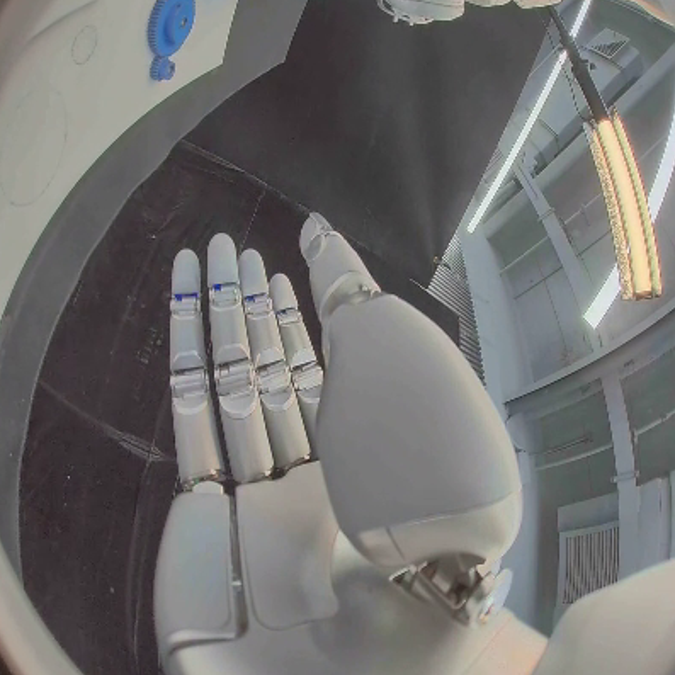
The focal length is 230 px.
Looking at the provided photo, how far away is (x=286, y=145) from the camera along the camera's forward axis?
768 mm

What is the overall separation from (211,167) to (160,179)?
0.207 metres

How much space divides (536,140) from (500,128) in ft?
8.321

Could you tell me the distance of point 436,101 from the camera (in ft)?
2.490

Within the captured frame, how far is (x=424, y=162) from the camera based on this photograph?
914mm

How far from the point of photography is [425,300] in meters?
1.024

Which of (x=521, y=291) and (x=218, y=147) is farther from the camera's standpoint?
(x=521, y=291)

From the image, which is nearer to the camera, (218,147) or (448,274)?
(218,147)

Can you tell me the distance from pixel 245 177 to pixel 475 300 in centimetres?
181.1

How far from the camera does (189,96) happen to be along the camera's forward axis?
202 millimetres

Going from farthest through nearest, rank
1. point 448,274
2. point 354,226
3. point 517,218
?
point 517,218
point 448,274
point 354,226

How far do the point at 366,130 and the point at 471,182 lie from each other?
0.660 metres

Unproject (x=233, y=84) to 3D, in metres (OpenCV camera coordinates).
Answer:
(-0.202, -0.370, 0.300)

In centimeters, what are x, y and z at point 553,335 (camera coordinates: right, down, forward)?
(235.5, 2.3, 182.7)

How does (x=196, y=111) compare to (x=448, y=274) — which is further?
(x=448, y=274)

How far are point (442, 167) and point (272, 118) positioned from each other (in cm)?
81.5

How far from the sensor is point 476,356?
1.451m

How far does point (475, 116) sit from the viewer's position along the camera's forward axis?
2.665ft

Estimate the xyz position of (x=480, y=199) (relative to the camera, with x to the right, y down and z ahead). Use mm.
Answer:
(1669, -1291, 2175)

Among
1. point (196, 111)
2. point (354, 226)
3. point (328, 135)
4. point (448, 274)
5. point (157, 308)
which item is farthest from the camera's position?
point (448, 274)

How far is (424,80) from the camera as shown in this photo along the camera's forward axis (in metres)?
0.702

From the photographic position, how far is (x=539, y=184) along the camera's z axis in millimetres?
1935

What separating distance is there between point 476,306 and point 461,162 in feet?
3.474
